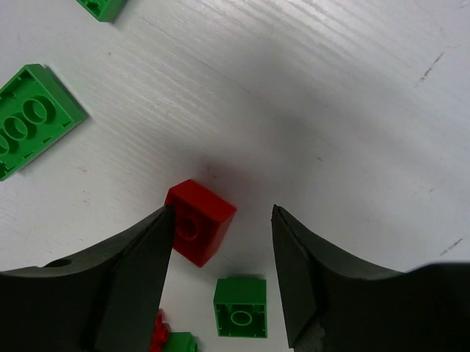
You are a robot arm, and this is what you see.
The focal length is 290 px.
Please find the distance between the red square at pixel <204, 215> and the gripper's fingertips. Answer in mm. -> 10
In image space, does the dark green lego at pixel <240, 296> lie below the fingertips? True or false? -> true
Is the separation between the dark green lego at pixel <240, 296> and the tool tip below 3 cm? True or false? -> false
